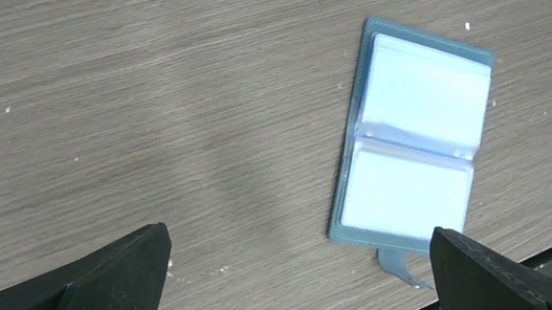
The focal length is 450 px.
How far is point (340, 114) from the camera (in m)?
0.32
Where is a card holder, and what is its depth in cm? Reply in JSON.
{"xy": [422, 82], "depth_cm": 31.5}
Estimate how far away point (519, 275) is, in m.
0.10
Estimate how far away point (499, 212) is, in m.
0.35
